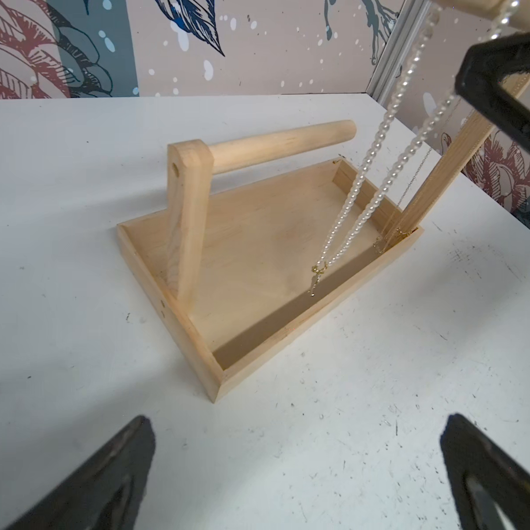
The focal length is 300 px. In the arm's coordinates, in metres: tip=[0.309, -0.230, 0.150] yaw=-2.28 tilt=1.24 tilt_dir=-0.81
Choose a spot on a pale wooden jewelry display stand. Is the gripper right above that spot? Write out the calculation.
Pale wooden jewelry display stand: pixel (220, 256)
Spot straight below the gripper: (232, 493)
Offset right in the image ≈ -0.039 m
Offset up in the image ≈ 0.177 m
Image right, in the arm's axes = (cos(yaw), sin(yaw)) = (cos(-2.28), sin(-2.28)) = (-0.651, -0.759)
Image up, in the arm's axes = (-sin(yaw), cos(yaw)) = (0.759, -0.651)
Move = offset right · image right + offset up · image up = -0.039 · (-0.651, -0.759) + 0.177 · (0.759, -0.651) = (0.160, -0.086) m
Target = tip + move = (0.309, -0.230) + (0.160, -0.086) = (0.469, -0.316) m
Distance to move = √(0.160² + (-0.086)²) = 0.182 m
Lined up (within 0.02 m)? 0.182 ≥ 0.02, so no
